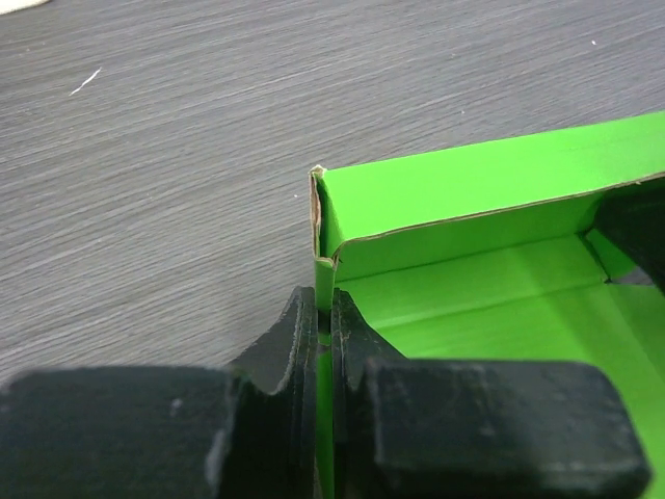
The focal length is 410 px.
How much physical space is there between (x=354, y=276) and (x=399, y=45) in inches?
6.46

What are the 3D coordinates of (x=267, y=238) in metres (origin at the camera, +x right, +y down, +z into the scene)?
(-0.030, -0.006, 0.183)

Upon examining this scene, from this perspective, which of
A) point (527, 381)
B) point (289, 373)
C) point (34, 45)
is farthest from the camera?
point (34, 45)

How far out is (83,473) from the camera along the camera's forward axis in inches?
1.14

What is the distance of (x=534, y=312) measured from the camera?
0.537ft

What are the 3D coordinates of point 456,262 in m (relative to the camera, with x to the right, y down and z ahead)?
(0.052, 0.005, 0.173)

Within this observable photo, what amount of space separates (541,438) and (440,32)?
0.278 metres

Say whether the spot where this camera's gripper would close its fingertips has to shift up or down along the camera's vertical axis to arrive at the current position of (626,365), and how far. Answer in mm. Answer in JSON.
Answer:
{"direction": "down", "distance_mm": 25}

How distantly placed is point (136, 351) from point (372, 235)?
0.377ft

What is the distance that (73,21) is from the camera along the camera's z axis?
25.6 centimetres

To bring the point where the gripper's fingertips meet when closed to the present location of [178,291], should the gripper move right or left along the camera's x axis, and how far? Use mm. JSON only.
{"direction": "left", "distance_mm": 62}

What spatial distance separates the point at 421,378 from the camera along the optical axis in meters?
0.034

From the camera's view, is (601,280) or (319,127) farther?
(319,127)

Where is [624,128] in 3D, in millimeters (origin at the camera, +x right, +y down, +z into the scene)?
(79, -34, 110)

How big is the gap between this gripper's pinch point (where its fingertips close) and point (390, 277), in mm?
34

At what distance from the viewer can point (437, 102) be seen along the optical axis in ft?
0.744

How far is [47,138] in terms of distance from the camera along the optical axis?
0.687 feet

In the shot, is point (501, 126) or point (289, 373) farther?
point (501, 126)

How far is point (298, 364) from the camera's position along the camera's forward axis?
0.082 m

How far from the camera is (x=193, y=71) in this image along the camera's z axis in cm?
23.6

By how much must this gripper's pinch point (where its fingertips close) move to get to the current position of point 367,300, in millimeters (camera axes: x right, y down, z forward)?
(17, 2, 17)

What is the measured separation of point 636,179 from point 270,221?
136 millimetres

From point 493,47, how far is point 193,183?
0.199 metres

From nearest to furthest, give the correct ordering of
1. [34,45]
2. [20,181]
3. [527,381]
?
[527,381] → [20,181] → [34,45]

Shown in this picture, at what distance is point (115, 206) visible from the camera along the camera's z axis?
0.625 feet

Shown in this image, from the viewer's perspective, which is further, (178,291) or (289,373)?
(178,291)

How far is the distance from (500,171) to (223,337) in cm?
11.7
